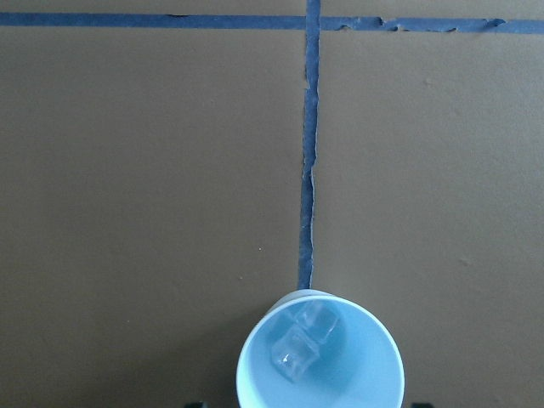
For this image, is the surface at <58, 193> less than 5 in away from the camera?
no
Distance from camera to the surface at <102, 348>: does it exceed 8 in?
yes
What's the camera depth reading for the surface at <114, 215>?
10.7 in
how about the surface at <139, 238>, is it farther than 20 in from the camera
no
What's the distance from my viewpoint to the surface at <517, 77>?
10.6 in
